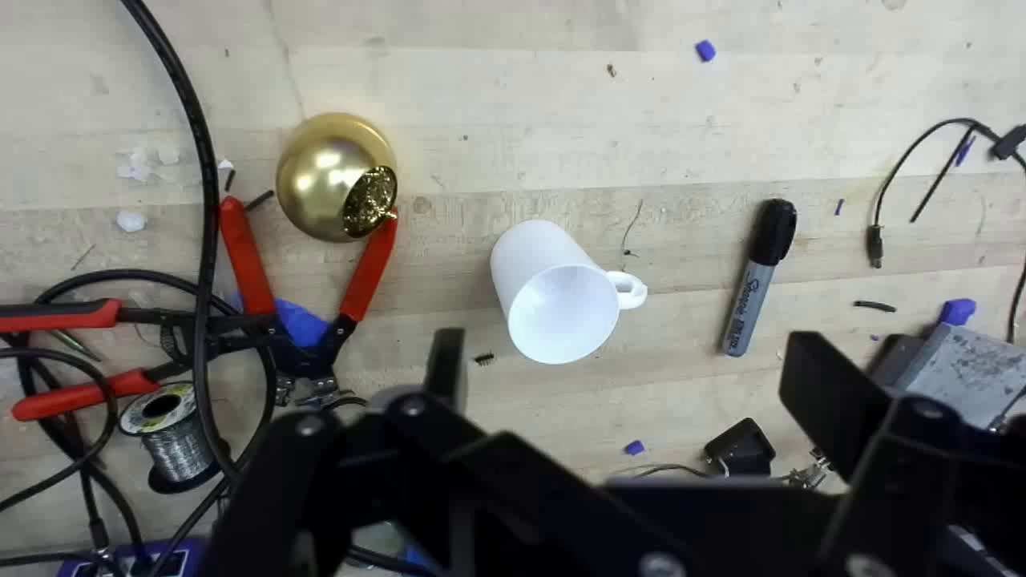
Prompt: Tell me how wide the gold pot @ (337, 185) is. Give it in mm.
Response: 65 millimeters

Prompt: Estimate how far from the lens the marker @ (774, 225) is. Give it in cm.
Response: 45.1 centimeters

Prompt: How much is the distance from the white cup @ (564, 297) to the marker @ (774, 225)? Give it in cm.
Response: 19.7 centimeters

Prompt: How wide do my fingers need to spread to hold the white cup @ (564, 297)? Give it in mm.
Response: 98 millimeters

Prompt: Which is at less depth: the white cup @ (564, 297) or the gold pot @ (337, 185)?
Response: the gold pot

